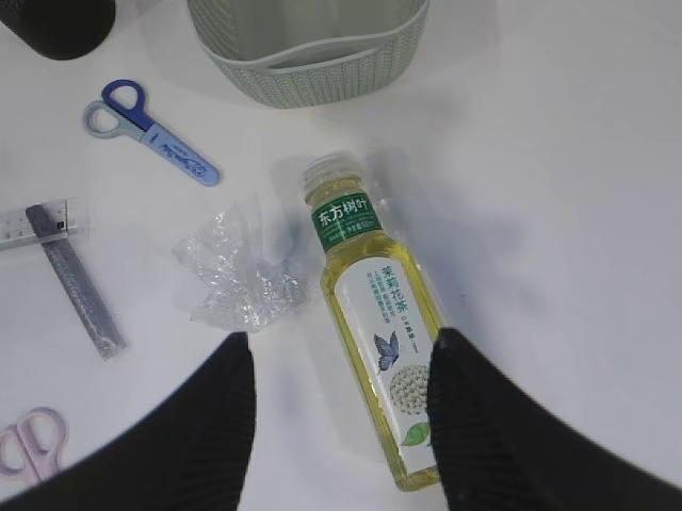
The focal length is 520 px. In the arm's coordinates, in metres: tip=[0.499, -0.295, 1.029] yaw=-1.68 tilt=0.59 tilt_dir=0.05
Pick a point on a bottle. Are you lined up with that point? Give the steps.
Bottle: pixel (382, 306)
Where the gripper would land: (366, 328)
Gap right in the image ≈ 0.010 m
Gap up in the image ≈ 0.012 m
Image right, in the arm's axes = (cos(yaw), sin(yaw)) = (cos(-1.68), sin(-1.68)) = (-0.109, -0.994)
Image up, in the arm's axes = (-sin(yaw), cos(yaw)) = (0.994, -0.109)
Move = gap right · image right + gap up · image up = 0.010 · (-0.109, -0.994) + 0.012 · (0.994, -0.109) = (0.011, -0.011) m
New position = tip + move = (0.499, -0.295) + (0.011, -0.011) = (0.510, -0.306) m
Distance to move = √(0.011² + (-0.011)²) = 0.016 m
Lined up (within 0.02 m)? 0.016 < 0.02, so yes
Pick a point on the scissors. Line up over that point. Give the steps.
Scissors: pixel (135, 125)
Where the gripper would land: (366, 328)
Gap right in the image ≈ -0.178 m
Gap up in the image ≈ 0.156 m
Image right, in the arm's axes = (cos(yaw), sin(yaw)) = (cos(-1.68), sin(-1.68)) = (-0.109, -0.994)
Image up, in the arm's axes = (-sin(yaw), cos(yaw)) = (0.994, -0.109)
Move = gap right · image right + gap up · image up = -0.178 · (-0.109, -0.994) + 0.156 · (0.994, -0.109) = (0.174, 0.160) m
New position = tip + move = (0.499, -0.295) + (0.174, 0.160) = (0.673, -0.135) m
Distance to move = √(0.174² + 0.160²) = 0.236 m
Lined up already (within 0.02 m)? 0.236 ≥ 0.02, so no
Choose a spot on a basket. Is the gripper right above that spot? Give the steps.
Basket: pixel (292, 53)
Where the gripper would land: (366, 328)
Gap right in the image ≈ -0.038 m
Gap up in the image ≈ 0.157 m
Image right, in the arm's axes = (cos(yaw), sin(yaw)) = (cos(-1.68), sin(-1.68)) = (-0.109, -0.994)
Image up, in the arm's axes = (-sin(yaw), cos(yaw)) = (0.994, -0.109)
Move = gap right · image right + gap up · image up = -0.038 · (-0.109, -0.994) + 0.157 · (0.994, -0.109) = (0.160, 0.021) m
New position = tip + move = (0.499, -0.295) + (0.160, 0.021) = (0.659, -0.274) m
Distance to move = √(0.160² + 0.021²) = 0.161 m
Lined up (within 0.02 m)? 0.161 ≥ 0.02, so no
